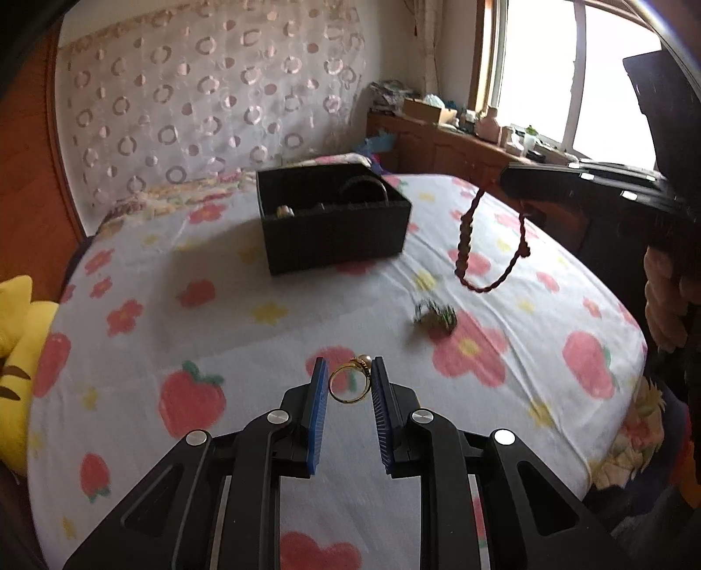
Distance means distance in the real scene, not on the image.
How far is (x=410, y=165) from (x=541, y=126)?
1.012 meters

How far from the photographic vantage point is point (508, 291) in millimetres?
225

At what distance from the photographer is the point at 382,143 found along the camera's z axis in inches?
65.20

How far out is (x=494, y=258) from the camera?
0.265 meters

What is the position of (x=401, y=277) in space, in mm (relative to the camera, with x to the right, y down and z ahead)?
(44, -18, 229)

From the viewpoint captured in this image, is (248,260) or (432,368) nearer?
(432,368)

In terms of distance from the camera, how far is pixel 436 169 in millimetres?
1503

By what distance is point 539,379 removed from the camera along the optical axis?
0.515ft

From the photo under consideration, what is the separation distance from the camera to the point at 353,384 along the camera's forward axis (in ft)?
0.507

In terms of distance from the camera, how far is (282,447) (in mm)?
69

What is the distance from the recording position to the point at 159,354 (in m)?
0.154

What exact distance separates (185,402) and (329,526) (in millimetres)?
108

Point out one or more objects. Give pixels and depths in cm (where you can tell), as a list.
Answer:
- pearl [351,382]: 15.5 cm
- red beaded bracelet [476,250]
- black box [333,219]: 20.1 cm
- wooden dresser [460,149]: 128.5 cm

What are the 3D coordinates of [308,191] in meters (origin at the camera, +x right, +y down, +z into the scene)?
(-0.048, -0.123, 0.289)

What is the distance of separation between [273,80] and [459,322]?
203.2 cm

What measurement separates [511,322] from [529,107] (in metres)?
1.941

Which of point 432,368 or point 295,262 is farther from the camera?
point 295,262

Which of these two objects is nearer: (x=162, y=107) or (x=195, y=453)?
(x=195, y=453)
